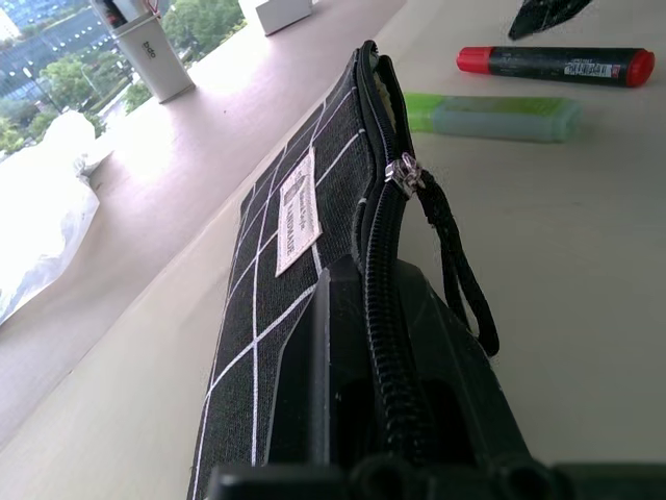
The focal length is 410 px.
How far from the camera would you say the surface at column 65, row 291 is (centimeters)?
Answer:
approx. 25.3 cm
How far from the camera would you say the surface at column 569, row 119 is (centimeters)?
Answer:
approx. 18.4 cm
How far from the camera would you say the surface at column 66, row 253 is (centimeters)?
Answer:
approx. 26.5 cm
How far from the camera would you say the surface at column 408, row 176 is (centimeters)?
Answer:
approx. 9.5 cm
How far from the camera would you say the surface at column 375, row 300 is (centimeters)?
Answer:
approx. 6.8 cm
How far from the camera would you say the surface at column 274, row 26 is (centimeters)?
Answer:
approx. 56.4 cm
